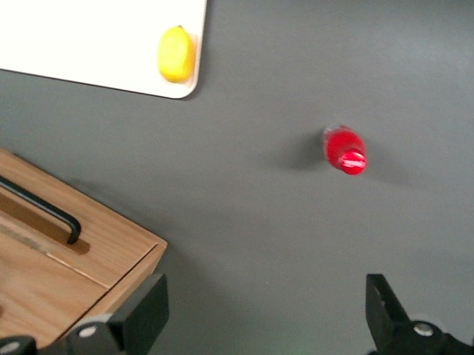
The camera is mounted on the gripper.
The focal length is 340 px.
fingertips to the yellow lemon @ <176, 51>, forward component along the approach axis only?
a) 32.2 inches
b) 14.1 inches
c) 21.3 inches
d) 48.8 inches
b
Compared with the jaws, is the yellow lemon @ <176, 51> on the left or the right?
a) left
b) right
a
